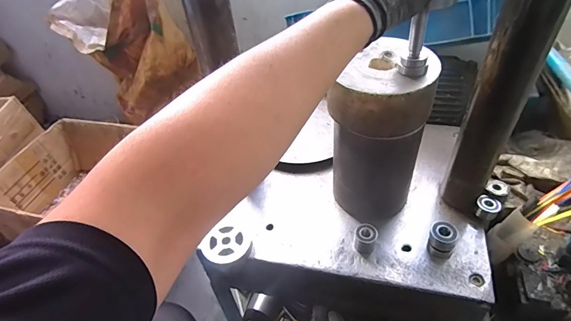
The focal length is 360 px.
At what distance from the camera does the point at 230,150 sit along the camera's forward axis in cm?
24.2

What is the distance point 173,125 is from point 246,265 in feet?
1.556

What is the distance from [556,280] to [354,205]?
36.0 cm

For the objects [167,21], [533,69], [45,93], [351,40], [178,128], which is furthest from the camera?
[45,93]

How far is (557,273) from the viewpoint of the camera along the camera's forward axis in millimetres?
597

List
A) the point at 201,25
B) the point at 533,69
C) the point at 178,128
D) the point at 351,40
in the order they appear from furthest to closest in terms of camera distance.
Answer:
1. the point at 201,25
2. the point at 533,69
3. the point at 351,40
4. the point at 178,128

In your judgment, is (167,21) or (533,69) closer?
(533,69)

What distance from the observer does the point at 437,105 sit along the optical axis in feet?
2.896

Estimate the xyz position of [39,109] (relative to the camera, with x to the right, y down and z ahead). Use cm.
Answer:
(-106.9, -22.4, 154.8)

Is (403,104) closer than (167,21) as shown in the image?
Yes

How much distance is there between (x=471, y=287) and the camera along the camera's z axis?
51.2 cm

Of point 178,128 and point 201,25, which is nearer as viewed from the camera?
point 178,128

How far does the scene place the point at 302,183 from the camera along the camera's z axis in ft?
2.231

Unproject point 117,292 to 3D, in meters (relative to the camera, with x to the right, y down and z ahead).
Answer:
(-0.091, 0.072, 0.193)

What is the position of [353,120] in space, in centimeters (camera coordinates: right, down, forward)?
(9.1, -5.4, 47.4)

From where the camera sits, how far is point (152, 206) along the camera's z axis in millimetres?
219

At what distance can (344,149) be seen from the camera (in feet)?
1.746

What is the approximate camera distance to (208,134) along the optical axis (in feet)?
0.767

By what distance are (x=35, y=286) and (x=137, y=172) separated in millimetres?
76

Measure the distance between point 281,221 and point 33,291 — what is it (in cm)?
46.6

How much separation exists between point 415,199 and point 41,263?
577 mm

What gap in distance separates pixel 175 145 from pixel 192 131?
0.014 m

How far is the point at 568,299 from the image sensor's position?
1.864 ft
